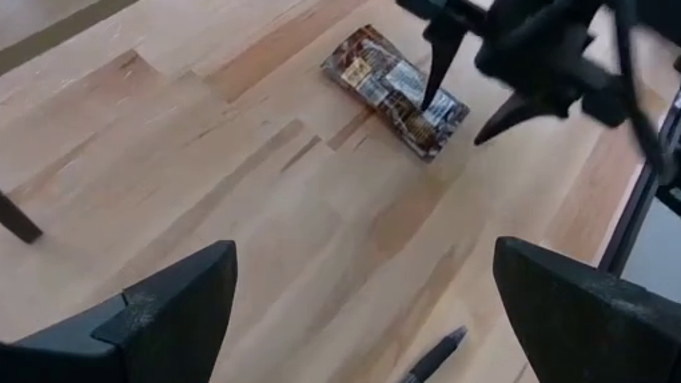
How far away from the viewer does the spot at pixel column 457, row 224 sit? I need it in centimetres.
36.0 centimetres.

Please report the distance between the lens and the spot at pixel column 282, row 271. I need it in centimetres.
30.2 centimetres.

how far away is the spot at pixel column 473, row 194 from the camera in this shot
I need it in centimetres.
37.7 centimetres.

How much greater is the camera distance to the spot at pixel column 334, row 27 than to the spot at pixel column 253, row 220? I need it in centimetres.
9.6 centimetres.

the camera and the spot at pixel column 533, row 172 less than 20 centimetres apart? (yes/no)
No.

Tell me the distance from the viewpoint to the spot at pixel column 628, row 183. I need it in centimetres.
44.0 centimetres.

